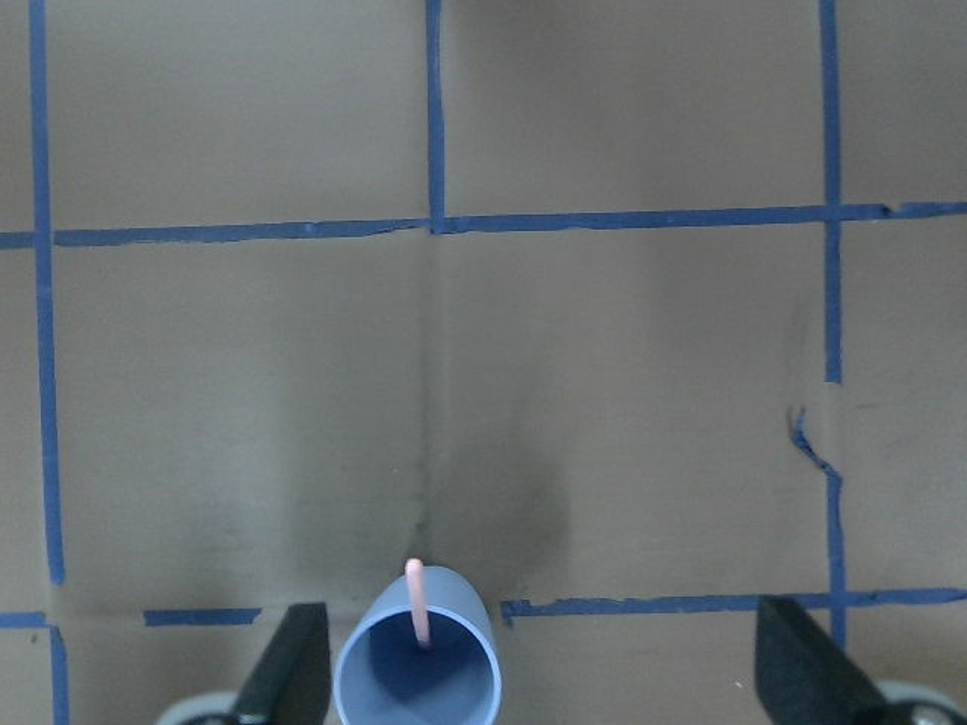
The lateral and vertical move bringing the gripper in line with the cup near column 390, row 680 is 6.6 cm to the left and 13.9 cm down.
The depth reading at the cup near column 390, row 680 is 38.9 cm.
